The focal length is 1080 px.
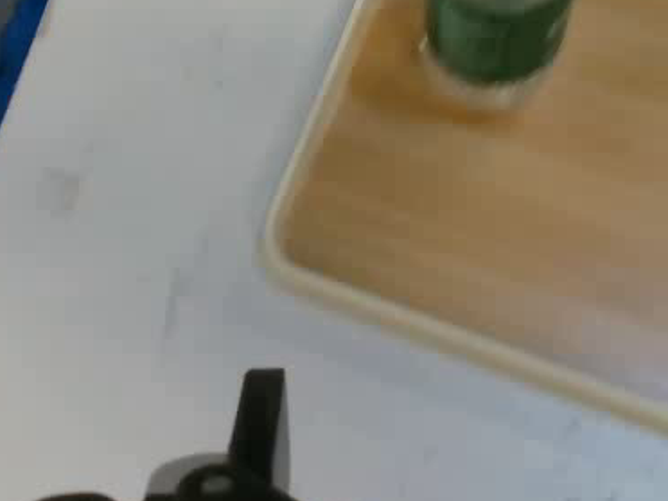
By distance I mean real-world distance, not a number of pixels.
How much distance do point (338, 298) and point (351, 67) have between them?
0.368ft

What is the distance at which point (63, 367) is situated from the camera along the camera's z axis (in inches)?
18.65

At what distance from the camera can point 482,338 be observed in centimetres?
46.4

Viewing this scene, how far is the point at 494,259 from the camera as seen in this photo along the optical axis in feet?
1.555

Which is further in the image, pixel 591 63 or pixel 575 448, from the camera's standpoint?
pixel 591 63

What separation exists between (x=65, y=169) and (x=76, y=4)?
0.085 m

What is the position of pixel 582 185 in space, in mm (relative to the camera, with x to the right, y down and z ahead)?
(110, -29, 480)

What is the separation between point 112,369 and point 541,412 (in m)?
0.184

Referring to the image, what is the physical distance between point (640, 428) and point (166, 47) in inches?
10.73

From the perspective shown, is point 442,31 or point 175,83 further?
point 175,83

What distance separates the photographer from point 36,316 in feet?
1.576

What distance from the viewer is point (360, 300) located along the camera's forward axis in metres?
0.470

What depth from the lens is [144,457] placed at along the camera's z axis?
0.462 metres

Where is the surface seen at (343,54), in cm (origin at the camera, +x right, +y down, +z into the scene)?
(0.5, -9.1, 49.9)

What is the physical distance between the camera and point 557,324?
46.5 cm

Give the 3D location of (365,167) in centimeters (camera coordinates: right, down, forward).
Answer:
(1.4, -3.7, 49.0)

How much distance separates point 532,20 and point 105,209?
0.686 ft

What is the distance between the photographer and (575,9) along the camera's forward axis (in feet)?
1.648

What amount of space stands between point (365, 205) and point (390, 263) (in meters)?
0.029

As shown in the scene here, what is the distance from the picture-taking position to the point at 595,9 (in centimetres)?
50.2

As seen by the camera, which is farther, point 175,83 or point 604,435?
point 175,83
